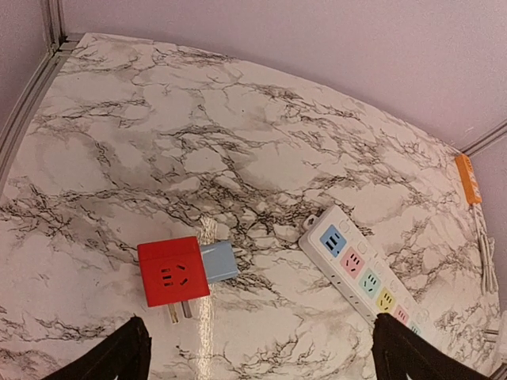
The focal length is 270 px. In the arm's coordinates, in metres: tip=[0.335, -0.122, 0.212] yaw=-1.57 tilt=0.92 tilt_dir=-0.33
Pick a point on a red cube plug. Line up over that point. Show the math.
Red cube plug: pixel (173, 272)
Going straight down, the gripper lands at: (191, 317)
Error right in the image ≈ -0.025 m
Error up in the image ≈ 0.042 m
Image right, in the arm's axes = (cos(yaw), sin(yaw)) = (cos(-1.57), sin(-1.57)) = (0.001, -1.000)
Image up, in the arm's axes = (-sin(yaw), cos(yaw)) = (1.000, 0.001)
Move = error right × image right + error up × image up = -0.025 × (0.001, -1.000) + 0.042 × (1.000, 0.001) = (0.042, 0.025) m
Target = tip + move = (0.335, -0.122) + (0.042, 0.025) = (0.377, -0.097) m
Distance to move = √(0.042² + 0.025²) = 0.049 m
Lined up to begin with (within 0.02 m)? 0.049 ≥ 0.02, so no
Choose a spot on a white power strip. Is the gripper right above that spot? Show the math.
White power strip: pixel (333, 241)
Going straight down, the gripper lands at: (191, 317)
Error right in the image ≈ 0.178 m
Error up in the image ≈ 0.094 m
Image right, in the arm's axes = (cos(yaw), sin(yaw)) = (cos(-1.57), sin(-1.57)) = (0.001, -1.000)
Image up, in the arm's axes = (-sin(yaw), cos(yaw)) = (1.000, 0.001)
Move = error right × image right + error up × image up = 0.178 × (0.001, -1.000) + 0.094 × (1.000, 0.001) = (0.094, -0.178) m
Target = tip + move = (0.335, -0.122) + (0.094, -0.178) = (0.429, -0.300) m
Distance to move = √(0.094² + (-0.178)²) = 0.201 m
Lined up (within 0.02 m)? 0.201 ≥ 0.02, so no
